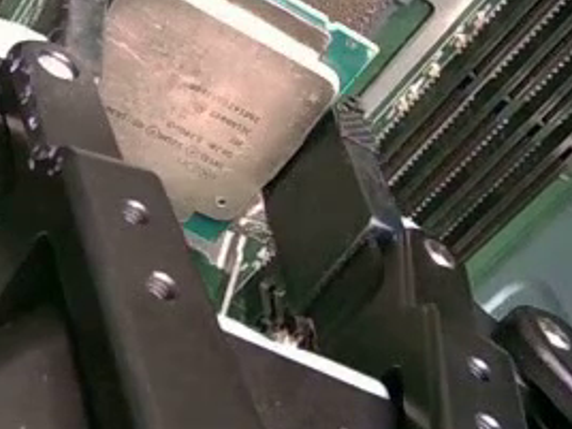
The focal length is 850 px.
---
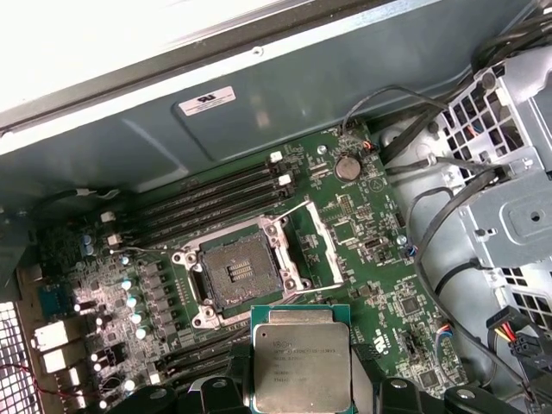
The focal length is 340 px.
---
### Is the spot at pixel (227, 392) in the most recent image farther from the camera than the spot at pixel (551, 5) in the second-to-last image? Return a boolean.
false

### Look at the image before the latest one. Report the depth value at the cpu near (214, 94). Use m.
0.14 m

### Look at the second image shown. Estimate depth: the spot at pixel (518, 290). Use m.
0.27 m

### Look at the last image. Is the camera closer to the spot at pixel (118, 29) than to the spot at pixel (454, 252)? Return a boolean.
false

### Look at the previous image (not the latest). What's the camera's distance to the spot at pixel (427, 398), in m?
0.09 m

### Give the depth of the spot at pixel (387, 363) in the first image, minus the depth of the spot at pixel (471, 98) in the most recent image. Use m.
-0.14 m

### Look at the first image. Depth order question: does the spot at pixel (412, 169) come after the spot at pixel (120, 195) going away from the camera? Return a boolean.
true

